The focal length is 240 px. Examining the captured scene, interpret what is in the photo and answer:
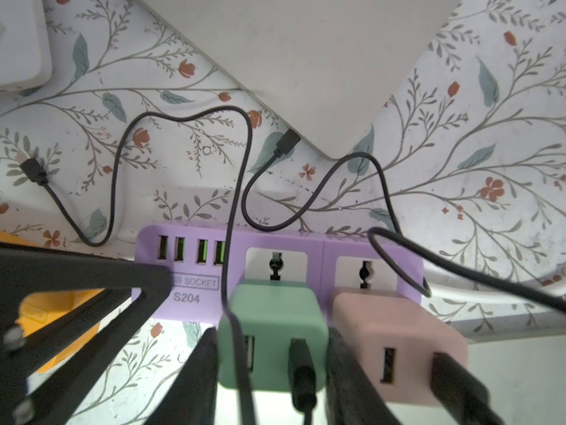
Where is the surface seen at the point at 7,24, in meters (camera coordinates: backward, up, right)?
(-0.139, 0.111, -0.174)

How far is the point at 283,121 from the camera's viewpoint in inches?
5.93

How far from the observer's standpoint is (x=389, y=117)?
16.5 centimetres

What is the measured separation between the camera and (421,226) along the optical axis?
0.167 meters

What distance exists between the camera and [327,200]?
0.164 m

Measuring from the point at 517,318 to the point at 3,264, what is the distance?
26.2 cm

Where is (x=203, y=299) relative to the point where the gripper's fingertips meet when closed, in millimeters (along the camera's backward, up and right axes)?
(-31, 5, -39)

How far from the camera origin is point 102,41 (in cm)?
15.5

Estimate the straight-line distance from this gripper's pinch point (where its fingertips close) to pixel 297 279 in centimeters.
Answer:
3.3

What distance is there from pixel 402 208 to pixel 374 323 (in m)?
0.098

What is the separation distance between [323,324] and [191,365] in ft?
0.148

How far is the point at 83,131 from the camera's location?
0.508 feet

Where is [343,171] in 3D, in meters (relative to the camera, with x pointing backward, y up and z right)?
(-0.164, 0.026, 0.041)

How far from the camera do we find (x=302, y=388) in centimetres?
6.9

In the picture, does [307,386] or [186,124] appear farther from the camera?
[186,124]

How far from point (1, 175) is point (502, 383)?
0.349 m

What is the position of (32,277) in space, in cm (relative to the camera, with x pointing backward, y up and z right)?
(-6.6, -1.8, -7.3)

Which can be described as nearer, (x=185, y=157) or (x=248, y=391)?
(x=248, y=391)

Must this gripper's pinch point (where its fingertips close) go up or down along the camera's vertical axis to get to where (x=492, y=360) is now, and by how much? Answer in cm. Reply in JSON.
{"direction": "down", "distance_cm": 3.6}

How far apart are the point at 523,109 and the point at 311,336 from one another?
0.205 metres

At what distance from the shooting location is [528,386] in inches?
6.12

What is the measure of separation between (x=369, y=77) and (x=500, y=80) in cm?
9.6

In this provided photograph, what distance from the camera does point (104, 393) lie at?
0.157m

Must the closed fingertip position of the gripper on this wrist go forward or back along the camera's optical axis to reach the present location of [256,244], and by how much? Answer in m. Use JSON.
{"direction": "forward", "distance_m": 0.027}
